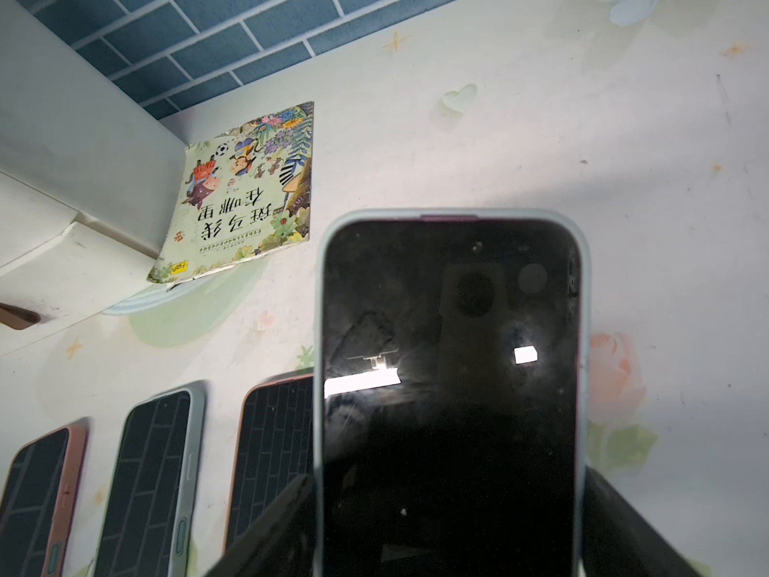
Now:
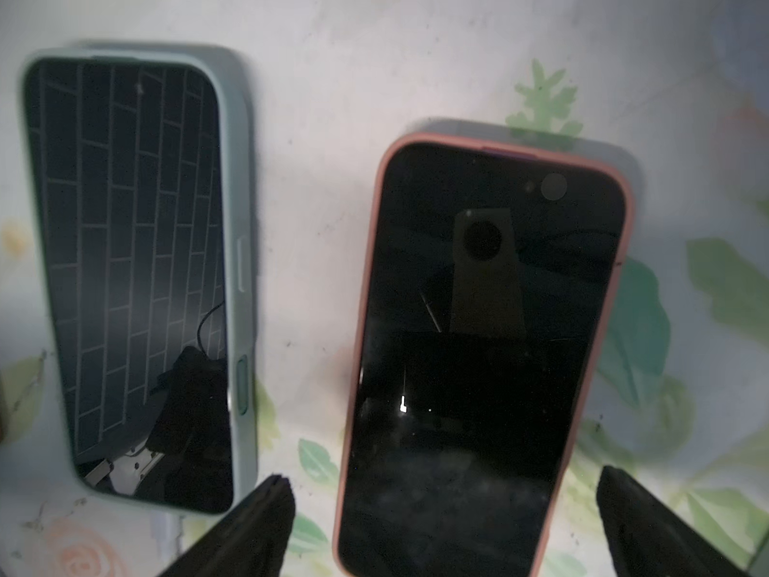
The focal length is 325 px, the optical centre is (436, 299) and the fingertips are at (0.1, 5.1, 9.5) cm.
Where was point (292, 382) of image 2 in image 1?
[207, 529]
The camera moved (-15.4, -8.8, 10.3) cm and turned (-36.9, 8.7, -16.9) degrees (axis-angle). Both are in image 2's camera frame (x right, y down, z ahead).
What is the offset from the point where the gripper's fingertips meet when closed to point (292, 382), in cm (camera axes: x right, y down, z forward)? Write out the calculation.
Same point in image 1: (207, 529)
Lens distortion: small, but non-square pixels can throw off triangulation
Depth by eye ≈ 12.2 cm
Right of the camera ≈ -5.4 cm
Down from the camera ≈ 2.9 cm
Offset = (right, down, depth) - fingertips = (-5.4, 2.9, 12.2) - (0.1, 5.1, 9.5) = (-5.5, -2.2, 2.7) cm
Between the fingers? no
